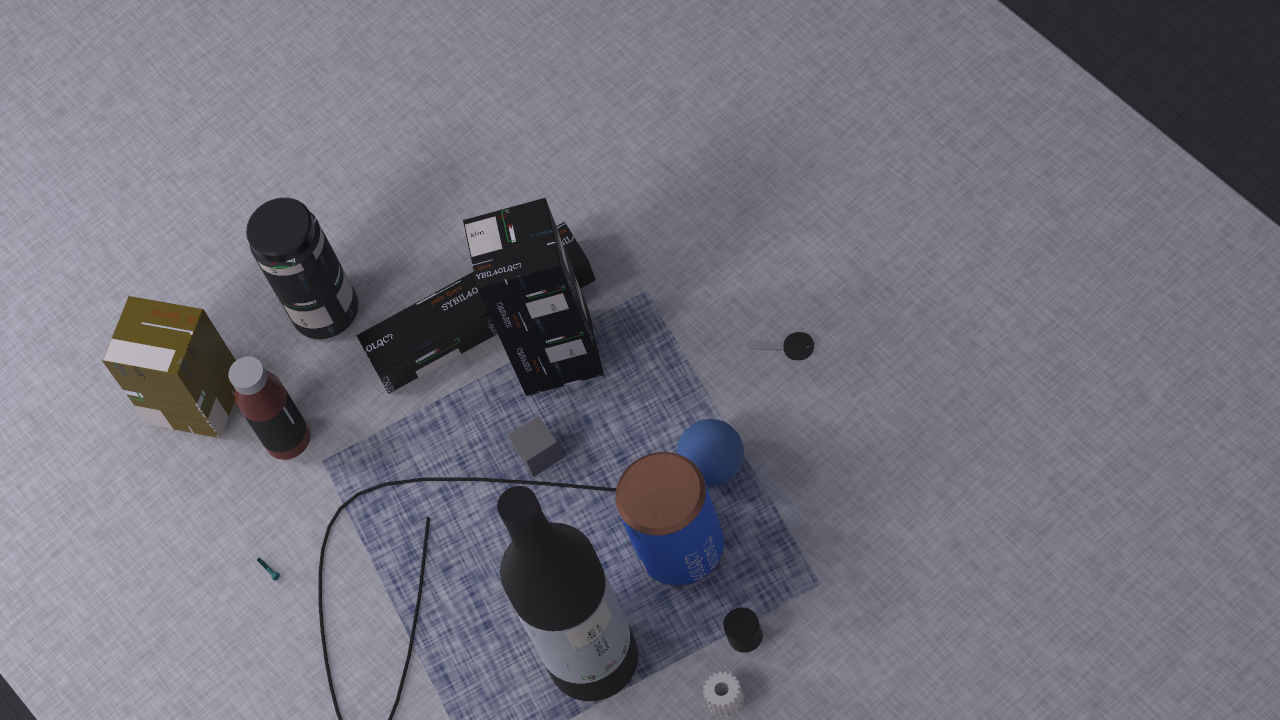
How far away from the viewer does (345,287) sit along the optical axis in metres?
2.468

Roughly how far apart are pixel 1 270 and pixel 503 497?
0.756 metres

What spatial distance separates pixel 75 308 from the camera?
256.5 cm

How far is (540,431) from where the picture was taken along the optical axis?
2.386 meters

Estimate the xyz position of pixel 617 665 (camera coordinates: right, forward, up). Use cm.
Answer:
(-1.8, 225.9, -24.6)

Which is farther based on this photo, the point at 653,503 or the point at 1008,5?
the point at 1008,5

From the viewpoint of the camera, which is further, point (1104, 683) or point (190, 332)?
point (190, 332)

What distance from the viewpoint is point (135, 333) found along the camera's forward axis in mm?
2394

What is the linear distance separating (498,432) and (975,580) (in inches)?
17.20

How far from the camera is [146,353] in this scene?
2383 mm

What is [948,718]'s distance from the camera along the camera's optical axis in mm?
2236

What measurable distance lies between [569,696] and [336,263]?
43.9 centimetres

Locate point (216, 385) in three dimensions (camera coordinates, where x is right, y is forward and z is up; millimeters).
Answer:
(-370, 2446, -22)

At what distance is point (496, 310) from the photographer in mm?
2308

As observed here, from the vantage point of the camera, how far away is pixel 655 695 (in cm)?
228.8

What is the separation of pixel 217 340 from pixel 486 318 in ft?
0.768

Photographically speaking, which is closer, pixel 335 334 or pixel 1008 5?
pixel 335 334
